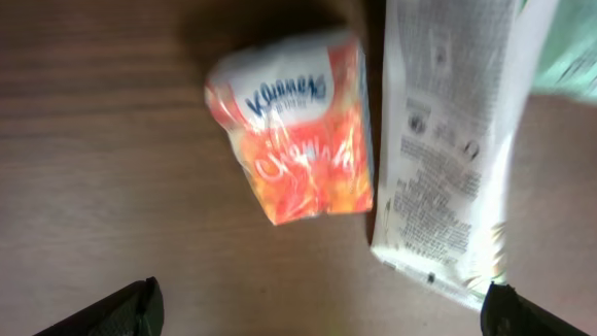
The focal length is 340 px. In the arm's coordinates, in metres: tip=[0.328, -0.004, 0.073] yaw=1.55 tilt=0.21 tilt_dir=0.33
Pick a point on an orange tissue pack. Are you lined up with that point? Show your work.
Orange tissue pack: at (286, 89)
Going straight down, the gripper lands at: (305, 185)
Error right in the picture ~ -0.006 m
Error up in the picture ~ 0.044 m
Picture right, in the arm's axes = (cos(yaw), sin(yaw)) = (cos(1.55), sin(1.55)) = (0.021, 1.000)
Picture up, in the arm's axes = (-sin(yaw), cos(yaw)) = (-1.000, 0.021)
Move = error right * picture right + error up * picture up = -0.006 * (0.021, 1.000) + 0.044 * (-1.000, 0.021) = (-0.044, -0.005) m
Target = tip + move = (0.328, -0.004) + (-0.044, -0.005) = (0.284, -0.009) m
Distance to move = sqrt((-0.044)**2 + (-0.005)**2) = 0.044 m
Lined up (within 0.02 m)? 0.044 >= 0.02, so no
